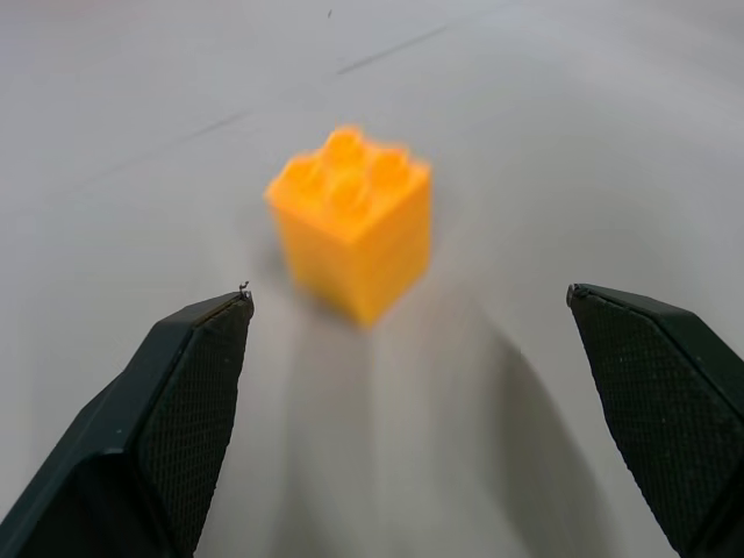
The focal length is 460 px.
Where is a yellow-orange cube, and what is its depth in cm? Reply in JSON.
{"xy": [351, 222], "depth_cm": 10.9}
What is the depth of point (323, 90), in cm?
21.9
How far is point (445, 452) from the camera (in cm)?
10.9
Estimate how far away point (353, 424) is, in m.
0.115
